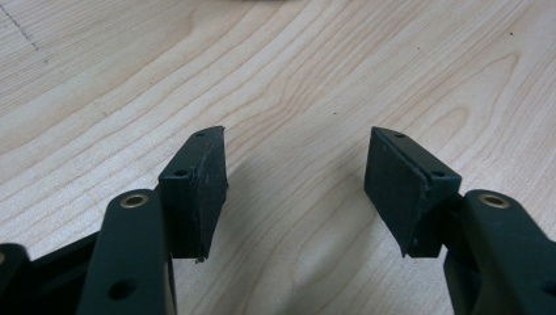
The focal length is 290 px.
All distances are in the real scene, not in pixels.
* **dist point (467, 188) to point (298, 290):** 75 mm
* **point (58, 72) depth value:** 131 mm
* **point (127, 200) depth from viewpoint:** 69 mm
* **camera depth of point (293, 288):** 93 mm
